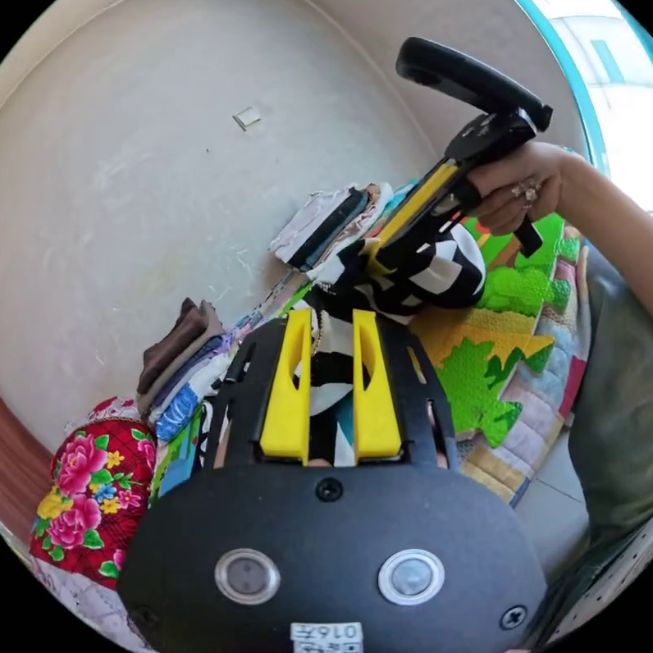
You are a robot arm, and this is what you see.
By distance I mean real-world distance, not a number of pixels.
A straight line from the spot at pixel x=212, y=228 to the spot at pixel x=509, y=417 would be 1191 millimeters long.
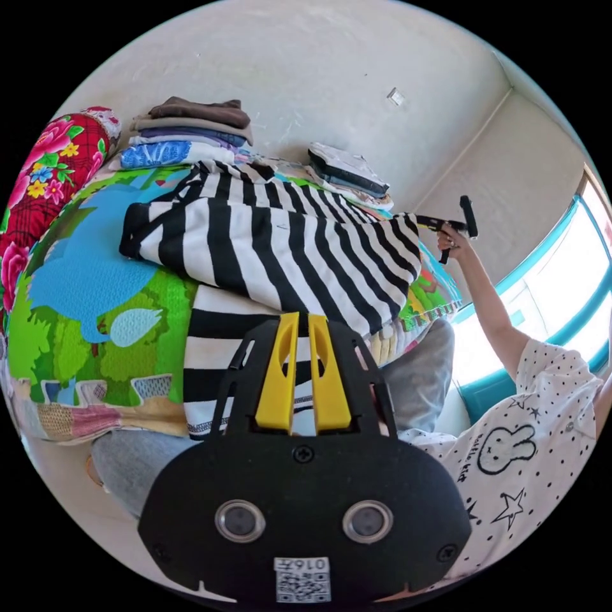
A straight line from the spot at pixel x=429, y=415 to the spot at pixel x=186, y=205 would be 778 millimeters long.
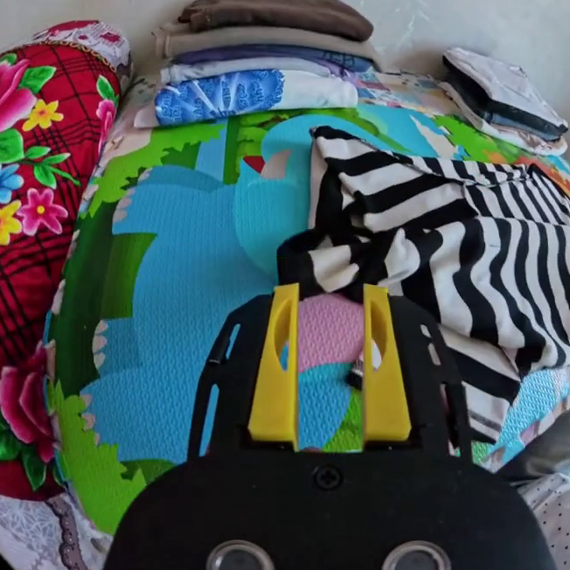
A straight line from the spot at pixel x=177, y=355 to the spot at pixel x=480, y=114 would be 903 millimeters long.
